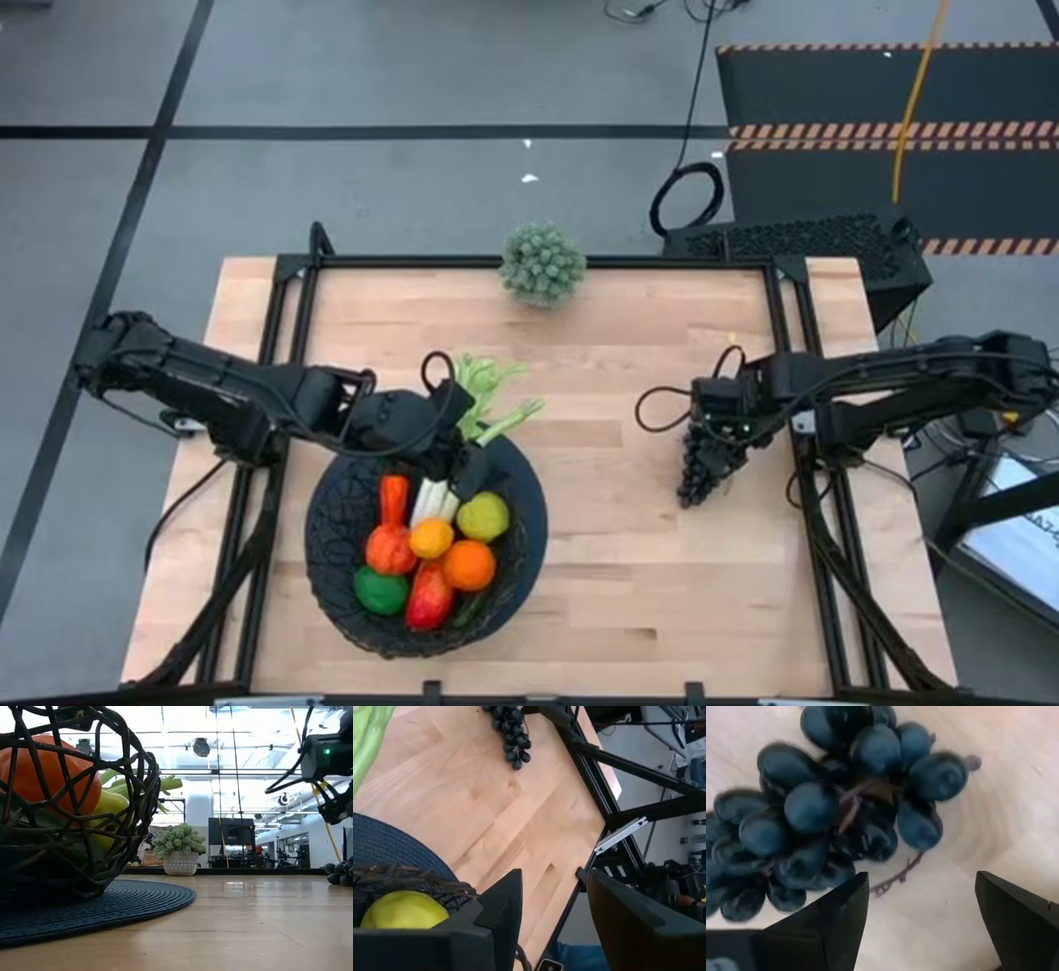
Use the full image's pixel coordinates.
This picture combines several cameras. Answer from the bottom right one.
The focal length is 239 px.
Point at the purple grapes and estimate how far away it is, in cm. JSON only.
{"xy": [825, 816], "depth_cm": 9.4}
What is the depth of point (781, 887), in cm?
11.4
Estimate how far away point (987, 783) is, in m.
0.12
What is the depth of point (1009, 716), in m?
0.11
